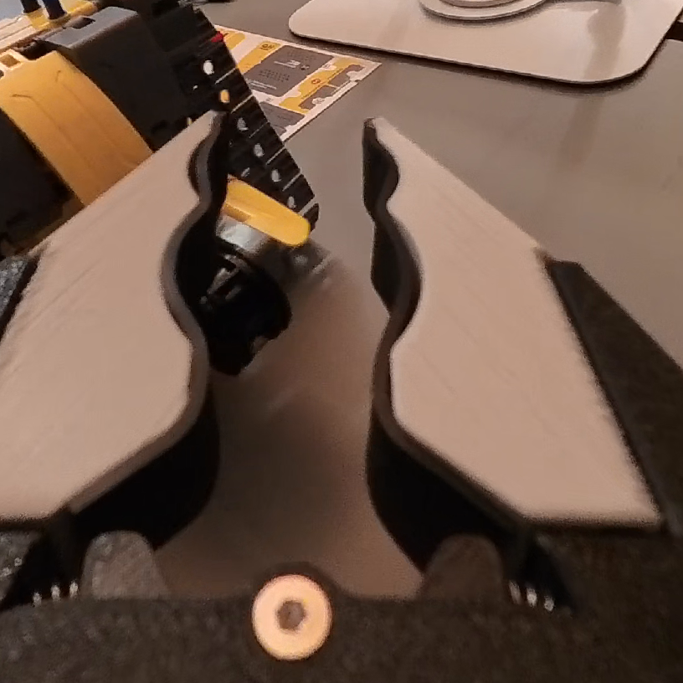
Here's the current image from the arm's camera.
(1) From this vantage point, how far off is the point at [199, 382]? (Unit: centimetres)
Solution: 7.8 cm
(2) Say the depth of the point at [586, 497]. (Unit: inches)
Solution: 2.8 in
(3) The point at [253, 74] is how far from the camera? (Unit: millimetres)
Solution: 382 mm
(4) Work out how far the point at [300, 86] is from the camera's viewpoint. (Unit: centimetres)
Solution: 36.6 cm
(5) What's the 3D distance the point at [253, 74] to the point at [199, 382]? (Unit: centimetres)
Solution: 35.0 cm
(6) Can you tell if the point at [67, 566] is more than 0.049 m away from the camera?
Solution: Yes
